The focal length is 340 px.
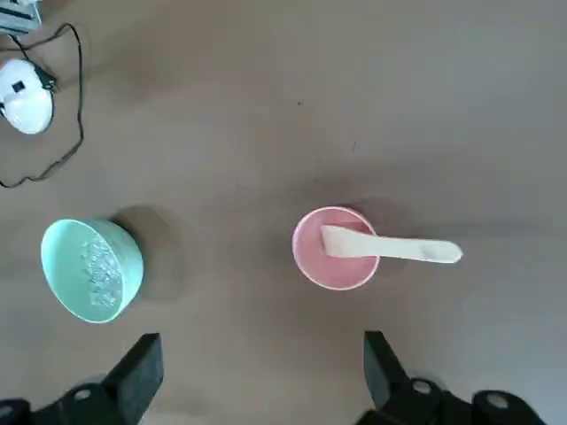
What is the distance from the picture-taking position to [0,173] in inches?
30.11

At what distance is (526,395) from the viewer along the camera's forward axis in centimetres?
47.7

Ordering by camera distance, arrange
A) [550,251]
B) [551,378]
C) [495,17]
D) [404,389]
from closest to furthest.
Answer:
[404,389], [495,17], [550,251], [551,378]

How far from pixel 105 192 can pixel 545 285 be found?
73.2 centimetres

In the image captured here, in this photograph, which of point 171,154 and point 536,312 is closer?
point 536,312

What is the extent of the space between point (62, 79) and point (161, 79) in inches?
8.90

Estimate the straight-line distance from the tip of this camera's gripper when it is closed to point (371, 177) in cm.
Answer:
36.3

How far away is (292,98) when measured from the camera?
49.0 cm

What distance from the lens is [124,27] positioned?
55.7cm

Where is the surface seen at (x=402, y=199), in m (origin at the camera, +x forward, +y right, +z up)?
(0.471, 0.162, 0.020)

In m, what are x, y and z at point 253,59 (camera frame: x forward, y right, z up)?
(0.495, -0.045, 0.224)

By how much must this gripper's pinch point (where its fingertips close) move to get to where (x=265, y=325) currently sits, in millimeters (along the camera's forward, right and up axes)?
(454, -26, -144)

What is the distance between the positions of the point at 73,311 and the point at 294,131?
0.528m

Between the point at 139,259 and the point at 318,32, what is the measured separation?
0.486 meters

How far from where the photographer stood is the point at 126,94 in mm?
590

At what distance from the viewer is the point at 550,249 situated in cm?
42.1

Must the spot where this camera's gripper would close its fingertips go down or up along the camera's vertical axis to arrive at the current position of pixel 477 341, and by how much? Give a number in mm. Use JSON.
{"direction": "down", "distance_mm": 126}

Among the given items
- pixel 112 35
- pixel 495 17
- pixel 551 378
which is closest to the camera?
pixel 495 17

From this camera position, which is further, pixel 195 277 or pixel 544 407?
pixel 195 277

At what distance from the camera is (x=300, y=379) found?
61.2 centimetres

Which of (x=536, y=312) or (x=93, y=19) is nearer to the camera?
(x=536, y=312)

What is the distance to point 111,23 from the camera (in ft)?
1.852

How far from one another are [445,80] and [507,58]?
0.066 meters

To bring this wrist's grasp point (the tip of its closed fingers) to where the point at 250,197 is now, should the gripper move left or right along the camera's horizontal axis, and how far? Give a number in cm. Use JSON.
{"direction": "left", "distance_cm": 4.7}

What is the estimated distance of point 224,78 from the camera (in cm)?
51.8

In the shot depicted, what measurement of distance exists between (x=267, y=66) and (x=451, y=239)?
1.151 ft

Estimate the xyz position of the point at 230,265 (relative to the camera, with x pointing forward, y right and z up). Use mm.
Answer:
(602, -94, -90)
